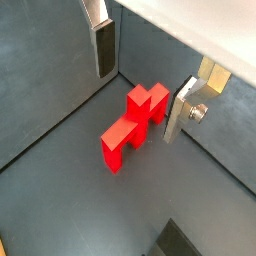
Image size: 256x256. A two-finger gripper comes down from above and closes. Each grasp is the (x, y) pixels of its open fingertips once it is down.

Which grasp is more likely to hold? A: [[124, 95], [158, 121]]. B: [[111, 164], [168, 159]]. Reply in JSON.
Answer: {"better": "A", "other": "misses"}

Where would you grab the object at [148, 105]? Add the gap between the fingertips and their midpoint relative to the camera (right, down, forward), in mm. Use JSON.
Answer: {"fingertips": [[121, 100], [155, 123]], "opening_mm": 75, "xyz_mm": [23, -24, 291]}

